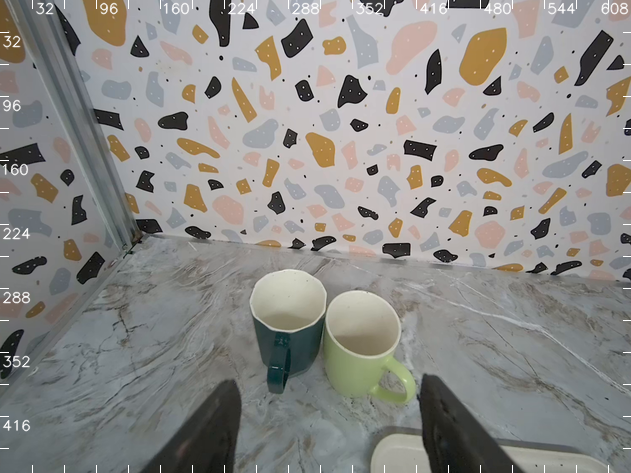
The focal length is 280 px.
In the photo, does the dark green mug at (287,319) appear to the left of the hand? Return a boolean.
true

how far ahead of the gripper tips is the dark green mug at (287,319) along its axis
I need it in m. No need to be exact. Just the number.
0.22

